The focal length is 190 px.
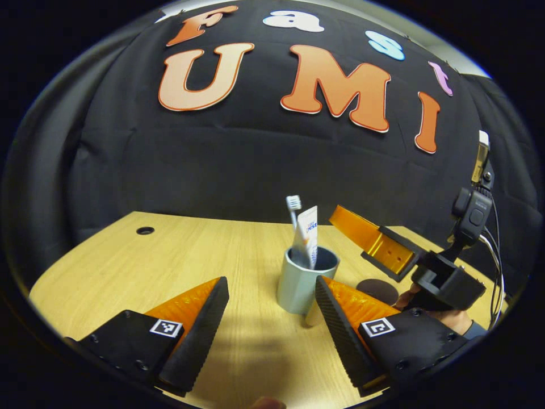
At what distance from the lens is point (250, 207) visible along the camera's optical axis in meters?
0.579

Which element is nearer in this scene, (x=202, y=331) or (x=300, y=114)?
(x=202, y=331)

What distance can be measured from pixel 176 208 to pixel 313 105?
58.3 centimetres

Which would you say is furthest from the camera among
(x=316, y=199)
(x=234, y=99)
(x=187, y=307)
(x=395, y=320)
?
(x=316, y=199)

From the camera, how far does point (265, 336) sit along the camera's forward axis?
19.7cm

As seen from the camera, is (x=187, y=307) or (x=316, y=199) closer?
(x=187, y=307)

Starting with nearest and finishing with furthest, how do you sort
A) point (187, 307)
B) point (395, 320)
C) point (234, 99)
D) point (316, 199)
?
point (395, 320) < point (187, 307) < point (234, 99) < point (316, 199)

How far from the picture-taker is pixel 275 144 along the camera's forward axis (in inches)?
19.98

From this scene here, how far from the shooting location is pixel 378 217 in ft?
2.043

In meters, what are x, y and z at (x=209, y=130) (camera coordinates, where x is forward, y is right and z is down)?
(0.478, -0.188, -0.250)

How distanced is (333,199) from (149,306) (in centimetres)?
60.0

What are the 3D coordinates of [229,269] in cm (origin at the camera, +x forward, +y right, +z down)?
(35.5, -9.2, 15.6)

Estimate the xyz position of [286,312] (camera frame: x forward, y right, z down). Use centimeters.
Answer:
(25.1, 2.3, 20.3)

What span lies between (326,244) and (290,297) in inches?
11.19

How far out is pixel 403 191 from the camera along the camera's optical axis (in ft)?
1.887

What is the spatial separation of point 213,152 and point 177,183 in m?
0.167

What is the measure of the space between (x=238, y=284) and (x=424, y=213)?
0.830 meters

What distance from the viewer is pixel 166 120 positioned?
0.450m

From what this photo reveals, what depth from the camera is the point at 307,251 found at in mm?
231

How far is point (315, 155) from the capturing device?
52.7 cm

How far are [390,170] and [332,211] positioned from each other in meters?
0.286

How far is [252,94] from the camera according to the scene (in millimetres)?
441
